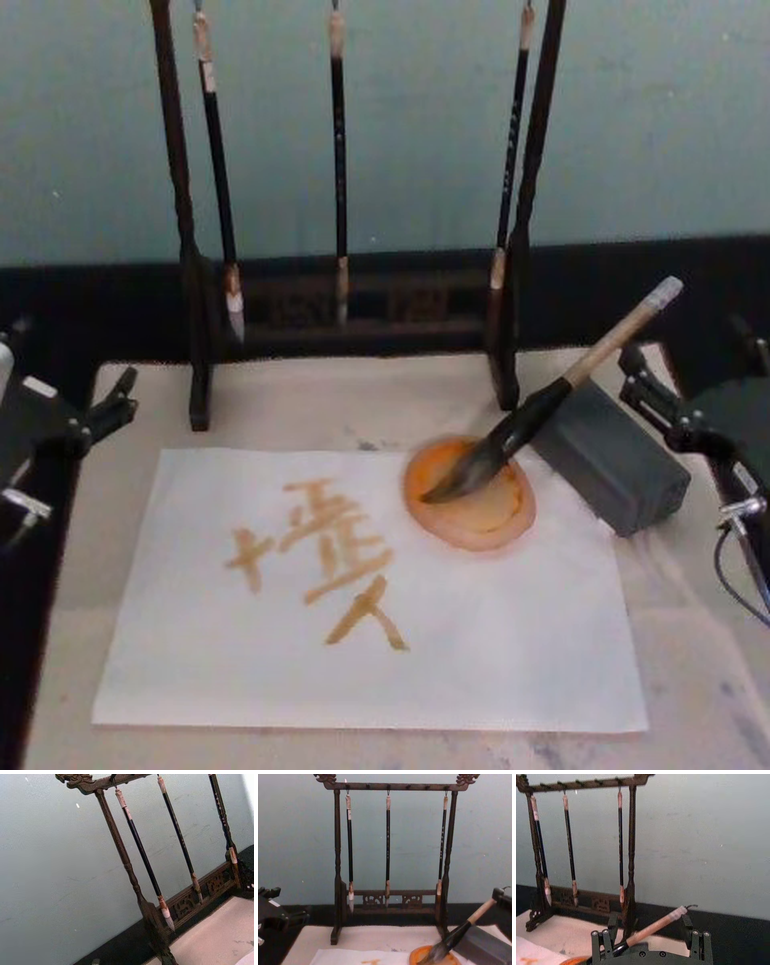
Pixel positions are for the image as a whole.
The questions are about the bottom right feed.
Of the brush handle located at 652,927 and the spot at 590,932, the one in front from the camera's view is the brush handle located at 652,927.
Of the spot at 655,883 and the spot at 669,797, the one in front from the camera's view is the spot at 669,797.
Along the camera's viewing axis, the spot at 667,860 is 482 millimeters out.
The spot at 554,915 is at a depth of 457 millimeters.
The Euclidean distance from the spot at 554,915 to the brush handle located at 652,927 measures 342 millimeters.
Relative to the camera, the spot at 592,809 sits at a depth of 502 millimeters.
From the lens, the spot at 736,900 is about 460 millimeters away.
